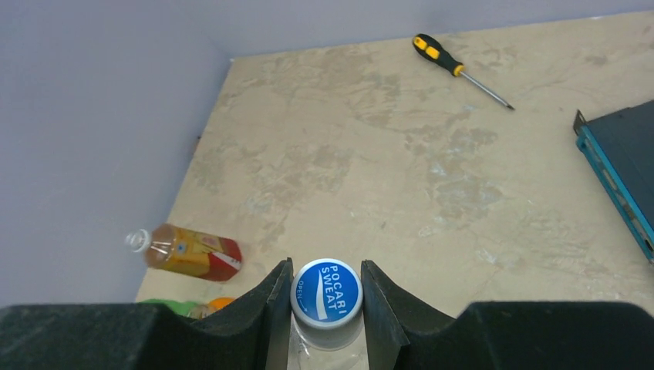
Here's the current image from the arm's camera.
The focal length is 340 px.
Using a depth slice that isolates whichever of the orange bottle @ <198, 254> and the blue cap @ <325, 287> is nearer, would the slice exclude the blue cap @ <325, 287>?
no
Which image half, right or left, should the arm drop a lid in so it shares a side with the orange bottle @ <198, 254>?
left
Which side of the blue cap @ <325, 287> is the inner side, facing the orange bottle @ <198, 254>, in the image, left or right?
left
